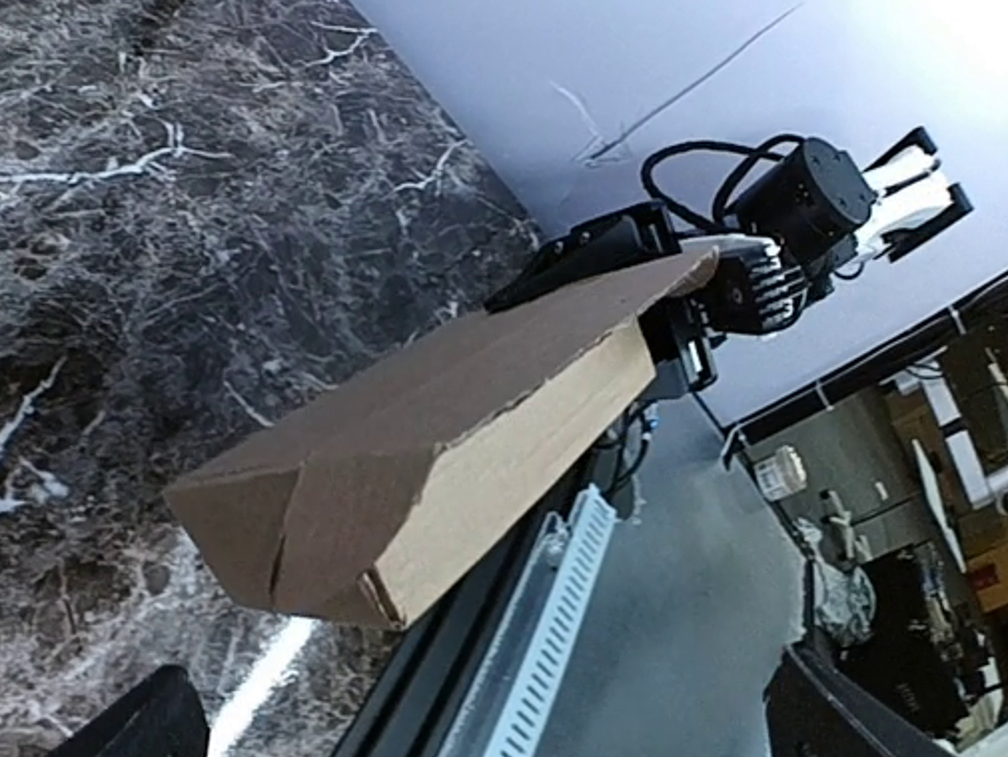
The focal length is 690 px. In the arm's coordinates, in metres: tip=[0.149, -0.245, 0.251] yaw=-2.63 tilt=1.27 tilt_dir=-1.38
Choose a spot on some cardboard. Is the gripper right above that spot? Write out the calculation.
Cardboard: pixel (360, 506)
Spot straight below the gripper: (83, 747)
Offset right in the picture ~ 0.013 m
Offset up in the picture ~ 0.062 m
Picture right, in the arm's axes = (cos(yaw), sin(yaw)) = (cos(-2.63), sin(-2.63)) = (-0.872, -0.490)
Picture up, in the arm's axes = (-sin(yaw), cos(yaw)) = (0.490, -0.872)
Move = offset right * picture right + offset up * picture up = 0.013 * (-0.872, -0.490) + 0.062 * (0.490, -0.872) = (0.019, -0.060) m
Target = tip + move = (0.149, -0.245) + (0.019, -0.060) = (0.168, -0.305) m
Distance to move = sqrt(0.019**2 + (-0.060)**2) = 0.063 m
Lined up (within 0.02 m)? 0.063 >= 0.02, so no
